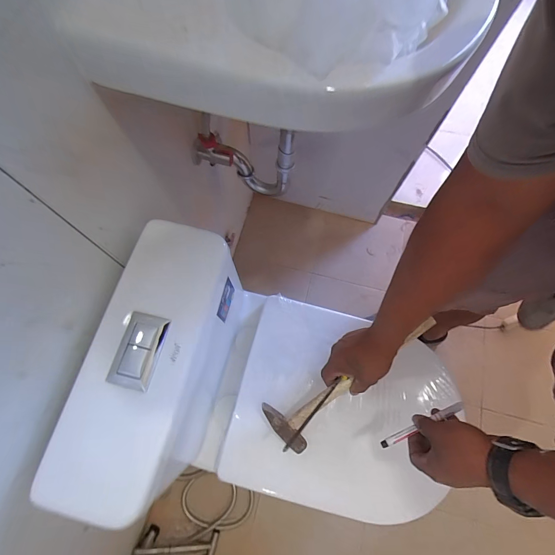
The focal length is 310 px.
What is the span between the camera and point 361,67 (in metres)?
0.259

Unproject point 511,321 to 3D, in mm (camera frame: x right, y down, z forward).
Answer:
(746, 142, 974)

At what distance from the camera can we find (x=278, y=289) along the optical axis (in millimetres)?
1065

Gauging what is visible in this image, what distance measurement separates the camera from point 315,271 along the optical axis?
1.087 meters

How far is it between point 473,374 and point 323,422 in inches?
26.20

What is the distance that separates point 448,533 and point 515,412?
41.5cm

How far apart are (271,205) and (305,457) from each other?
0.843 meters

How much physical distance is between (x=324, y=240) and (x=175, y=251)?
2.684ft

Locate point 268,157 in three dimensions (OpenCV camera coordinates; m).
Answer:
(-0.021, -0.272, 0.691)

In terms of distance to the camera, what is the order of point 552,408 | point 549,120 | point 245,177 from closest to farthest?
point 549,120 → point 245,177 → point 552,408

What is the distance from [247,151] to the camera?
66.9cm

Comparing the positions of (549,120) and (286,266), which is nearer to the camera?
(549,120)

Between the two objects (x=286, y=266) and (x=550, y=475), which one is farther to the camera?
(x=286, y=266)

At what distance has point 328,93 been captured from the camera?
25.6 centimetres

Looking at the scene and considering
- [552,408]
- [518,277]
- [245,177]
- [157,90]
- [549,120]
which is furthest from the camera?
[552,408]

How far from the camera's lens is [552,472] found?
284 millimetres

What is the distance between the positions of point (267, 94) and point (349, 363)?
0.374 m

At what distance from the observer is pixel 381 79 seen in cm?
26.0

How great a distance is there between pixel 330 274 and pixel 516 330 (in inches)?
23.52

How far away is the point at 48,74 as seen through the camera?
0.559 metres

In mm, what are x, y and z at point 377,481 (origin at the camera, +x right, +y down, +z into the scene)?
(170, 348, 522)

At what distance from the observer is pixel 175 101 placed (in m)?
0.286

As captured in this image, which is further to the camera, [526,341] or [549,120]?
[526,341]
